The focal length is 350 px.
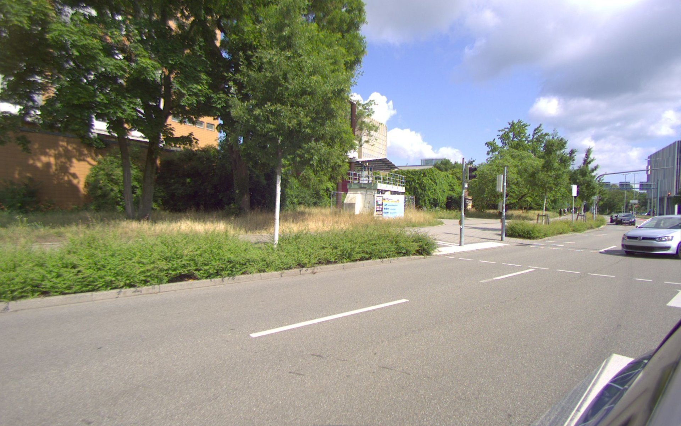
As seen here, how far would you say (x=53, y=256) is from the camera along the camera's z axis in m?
5.78

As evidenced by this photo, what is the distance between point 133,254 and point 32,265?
1480 millimetres

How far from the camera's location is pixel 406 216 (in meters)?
23.2

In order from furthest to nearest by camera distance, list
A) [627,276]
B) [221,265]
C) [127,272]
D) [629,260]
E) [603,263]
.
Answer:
[629,260], [603,263], [627,276], [221,265], [127,272]

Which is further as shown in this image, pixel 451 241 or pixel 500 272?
pixel 451 241

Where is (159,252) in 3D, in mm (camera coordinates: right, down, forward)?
(-3430, 810, 6856)

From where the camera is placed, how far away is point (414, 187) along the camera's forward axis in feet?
153

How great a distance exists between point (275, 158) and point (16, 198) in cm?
1742

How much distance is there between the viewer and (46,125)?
40.8 feet

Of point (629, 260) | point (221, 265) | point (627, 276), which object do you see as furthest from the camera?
point (629, 260)

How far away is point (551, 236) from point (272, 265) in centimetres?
1704

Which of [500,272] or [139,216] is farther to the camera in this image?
[139,216]

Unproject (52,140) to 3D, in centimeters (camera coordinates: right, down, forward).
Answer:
(-1648, -382, 2049)

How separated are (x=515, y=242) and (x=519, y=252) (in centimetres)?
403

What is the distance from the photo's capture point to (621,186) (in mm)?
72967

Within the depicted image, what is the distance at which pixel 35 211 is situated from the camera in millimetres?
18758

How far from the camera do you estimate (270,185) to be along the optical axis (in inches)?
1011

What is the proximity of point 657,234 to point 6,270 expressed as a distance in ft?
55.4

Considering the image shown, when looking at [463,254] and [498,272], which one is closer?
[498,272]

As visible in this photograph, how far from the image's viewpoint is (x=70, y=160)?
21197 millimetres

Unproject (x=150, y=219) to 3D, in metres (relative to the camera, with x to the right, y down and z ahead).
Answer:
(-8.10, 0.45, 15.34)

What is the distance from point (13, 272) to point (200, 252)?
2.80 m

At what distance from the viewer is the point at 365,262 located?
952 centimetres
